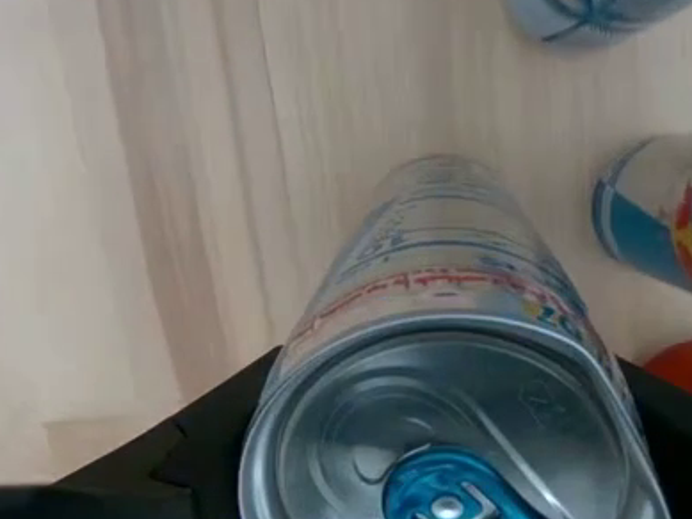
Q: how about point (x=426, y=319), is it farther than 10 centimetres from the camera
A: No.
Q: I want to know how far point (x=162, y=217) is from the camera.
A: About 26.5 centimetres.
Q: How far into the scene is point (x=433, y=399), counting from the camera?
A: About 7.0 centimetres.
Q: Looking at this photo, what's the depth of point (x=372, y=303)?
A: About 7.5 centimetres.
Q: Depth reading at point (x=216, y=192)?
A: About 26.3 centimetres.
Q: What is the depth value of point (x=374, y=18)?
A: About 20.7 centimetres.
